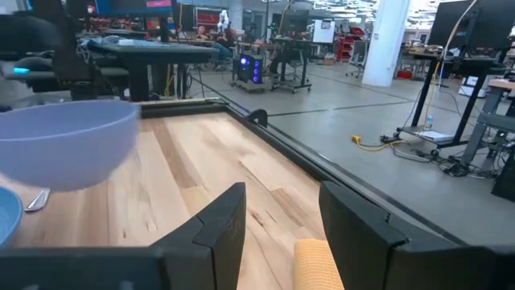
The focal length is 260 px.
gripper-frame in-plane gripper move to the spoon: Left 0.309 metres; down 0.140 metres
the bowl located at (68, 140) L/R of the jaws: Left
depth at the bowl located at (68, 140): 0.228 metres
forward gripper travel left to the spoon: 0.205 metres
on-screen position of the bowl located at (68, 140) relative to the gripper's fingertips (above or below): Above
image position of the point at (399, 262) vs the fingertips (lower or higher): Lower
